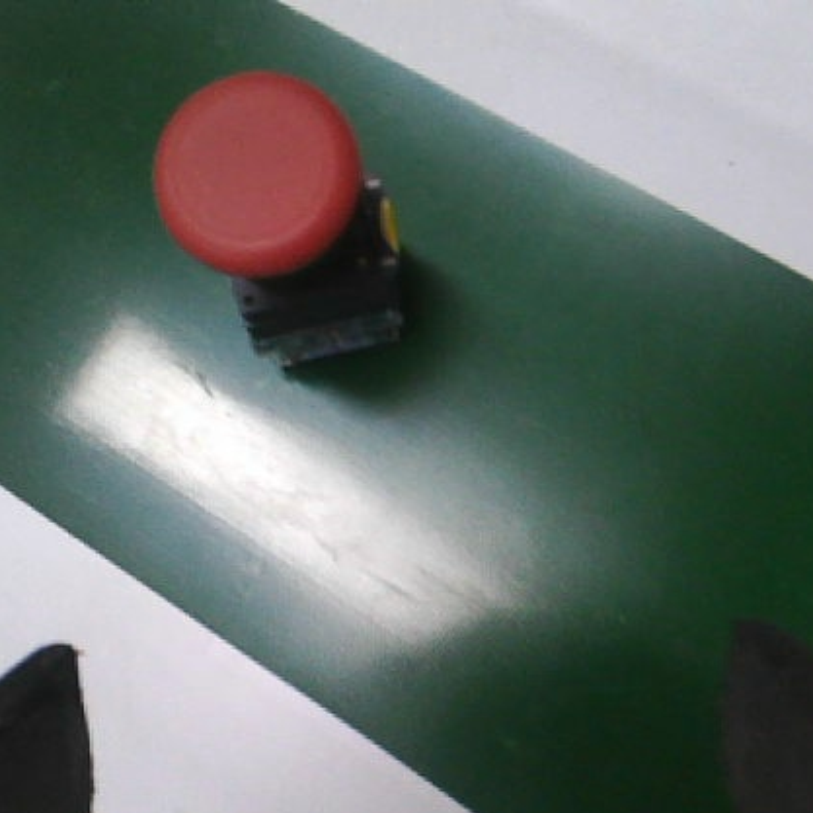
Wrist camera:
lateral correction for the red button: left
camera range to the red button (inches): 6.6
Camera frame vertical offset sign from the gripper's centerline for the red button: up
